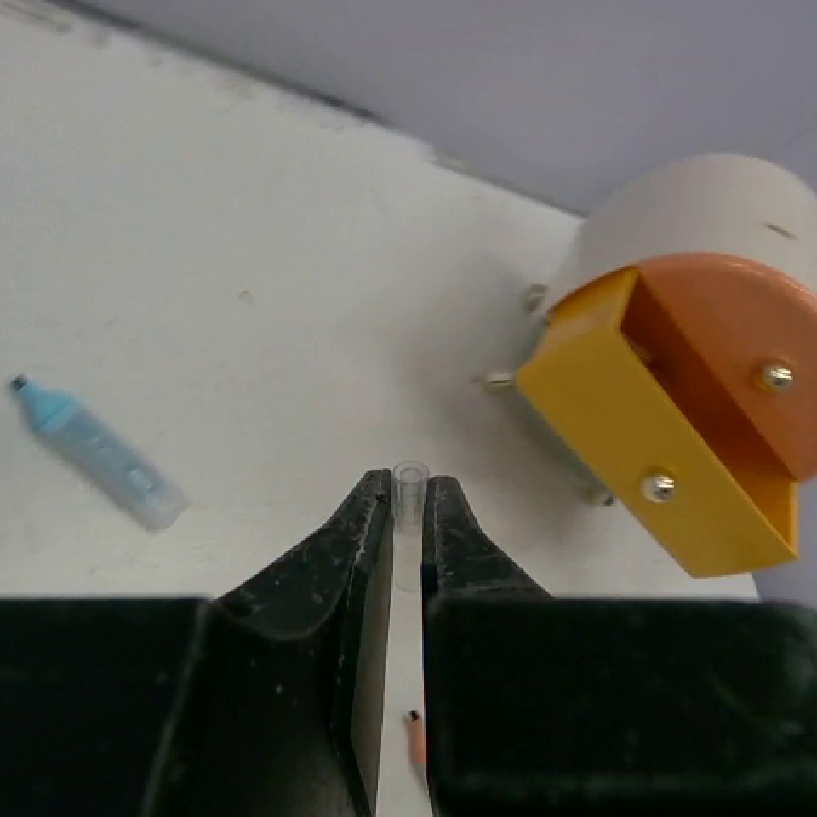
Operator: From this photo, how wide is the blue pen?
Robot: roughly 24 millimeters
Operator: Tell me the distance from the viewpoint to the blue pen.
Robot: roughly 330 millimeters
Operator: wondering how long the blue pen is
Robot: roughly 103 millimeters
